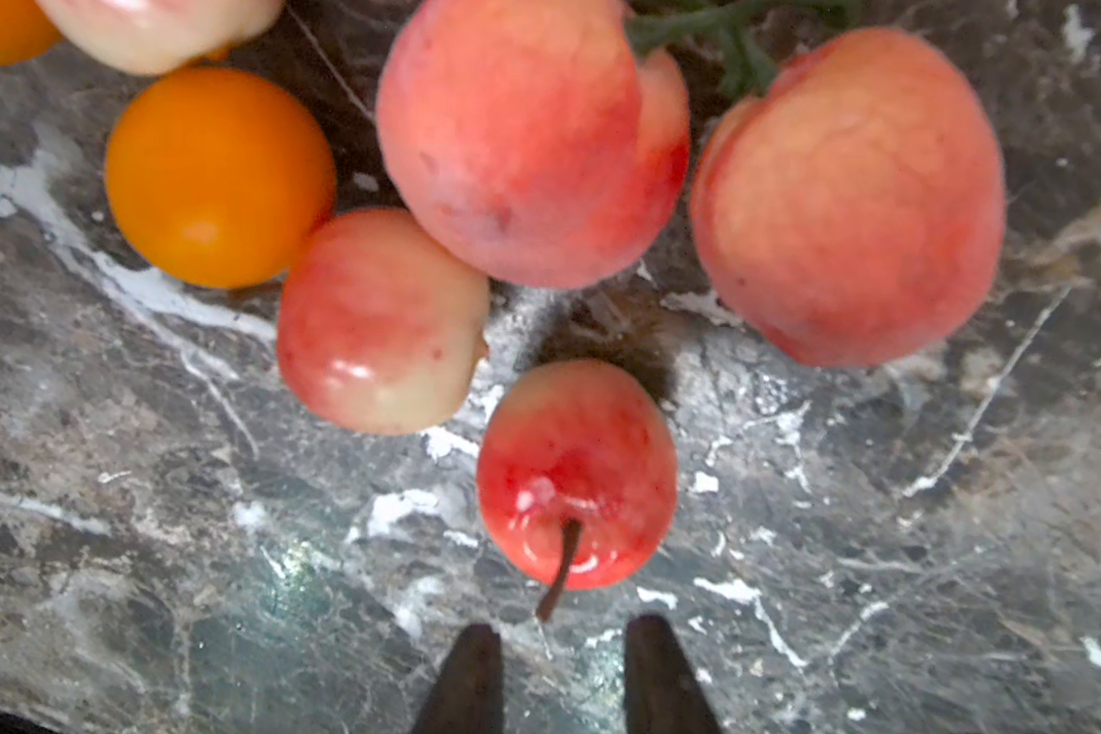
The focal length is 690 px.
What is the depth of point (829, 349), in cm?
8.4
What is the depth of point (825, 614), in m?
0.14
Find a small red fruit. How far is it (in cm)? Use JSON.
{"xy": [577, 455], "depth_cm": 10.7}
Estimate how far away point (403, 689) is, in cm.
17.3
